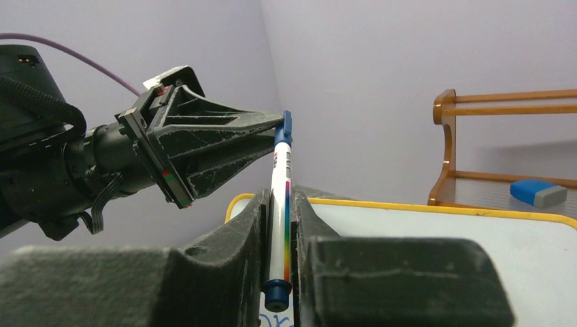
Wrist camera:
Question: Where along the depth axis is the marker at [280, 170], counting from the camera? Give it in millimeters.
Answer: 162

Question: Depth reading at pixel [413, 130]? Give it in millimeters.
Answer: 652

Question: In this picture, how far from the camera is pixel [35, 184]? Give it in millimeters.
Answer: 214

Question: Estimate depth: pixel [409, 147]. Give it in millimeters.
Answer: 672

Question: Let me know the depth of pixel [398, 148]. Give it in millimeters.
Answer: 694

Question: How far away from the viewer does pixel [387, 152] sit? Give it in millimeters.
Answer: 719

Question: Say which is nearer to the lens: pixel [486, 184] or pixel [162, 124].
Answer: pixel [162, 124]

